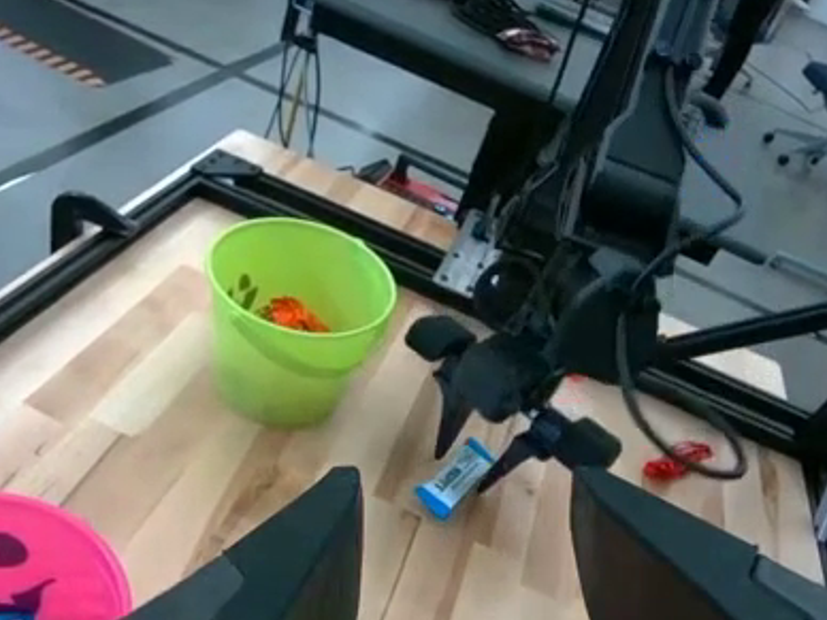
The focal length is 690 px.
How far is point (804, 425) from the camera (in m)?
0.75
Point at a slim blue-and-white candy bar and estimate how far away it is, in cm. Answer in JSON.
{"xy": [440, 493], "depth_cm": 53.7}
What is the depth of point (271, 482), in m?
0.52
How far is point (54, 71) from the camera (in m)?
2.63
